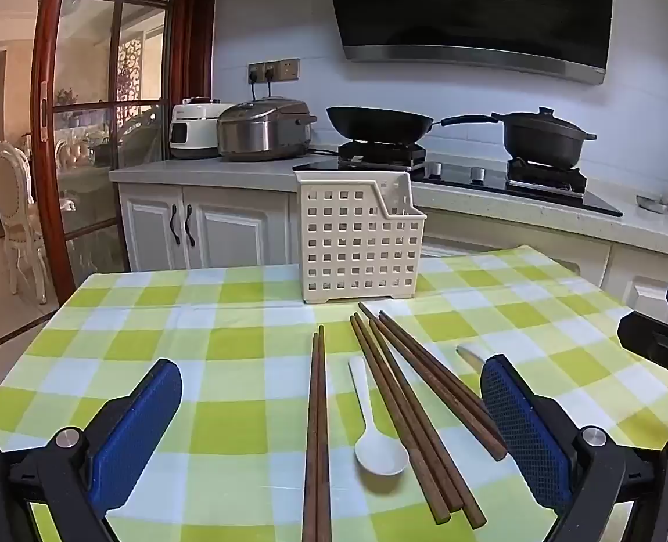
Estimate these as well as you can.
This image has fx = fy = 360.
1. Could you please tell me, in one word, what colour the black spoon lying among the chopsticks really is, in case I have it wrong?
White
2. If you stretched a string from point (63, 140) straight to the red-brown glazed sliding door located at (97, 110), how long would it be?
About 19.9 cm
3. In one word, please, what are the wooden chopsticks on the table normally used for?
Eating
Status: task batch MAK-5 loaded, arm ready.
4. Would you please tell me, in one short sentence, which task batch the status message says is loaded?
The loaded task batch is MAK-5.
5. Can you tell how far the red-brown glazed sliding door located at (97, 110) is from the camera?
About 109.5 cm
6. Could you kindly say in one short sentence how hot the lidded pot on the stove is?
I can't tell the pot's temperature from a photo.
